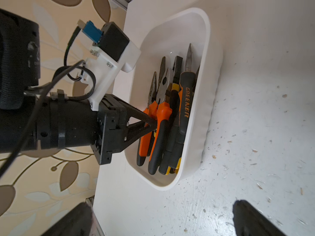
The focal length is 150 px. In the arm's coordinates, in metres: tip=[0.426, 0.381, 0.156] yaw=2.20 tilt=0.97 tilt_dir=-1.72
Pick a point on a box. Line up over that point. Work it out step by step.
Box: at (212, 90)
Where the gripper would land: (239, 182)
Error right in the image: about -0.021 m
Error up in the image: about 0.118 m
Image right, in the arm's axes = (cos(yaw), sin(yaw)) = (cos(2.20), sin(2.20)) = (-0.589, 0.808)
Image up, in the arm's axes = (-sin(yaw), cos(yaw)) = (-0.808, -0.589)
Move = error right * image right + error up * image up = -0.021 * (-0.589, 0.808) + 0.118 * (-0.808, -0.589) = (-0.083, -0.086) m
New position = tip + move = (0.426, 0.381) + (-0.083, -0.086) = (0.343, 0.295) m
Length of the move = sqrt((-0.083)^2 + (-0.086)^2) = 0.120 m
Already lined up (within 0.02 m)? 0.120 >= 0.02, so no
